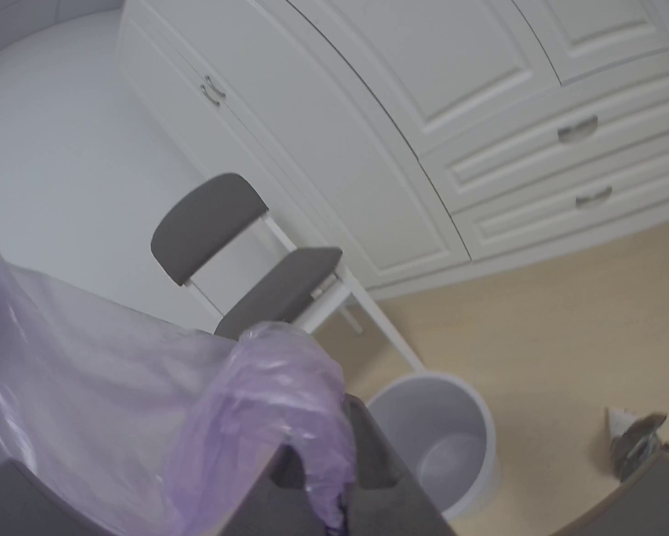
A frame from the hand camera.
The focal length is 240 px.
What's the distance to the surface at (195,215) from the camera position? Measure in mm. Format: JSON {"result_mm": 666}
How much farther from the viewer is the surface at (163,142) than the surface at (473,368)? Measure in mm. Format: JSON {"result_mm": 454}
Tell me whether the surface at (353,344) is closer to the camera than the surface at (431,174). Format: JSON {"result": false}
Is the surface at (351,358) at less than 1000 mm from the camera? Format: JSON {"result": true}
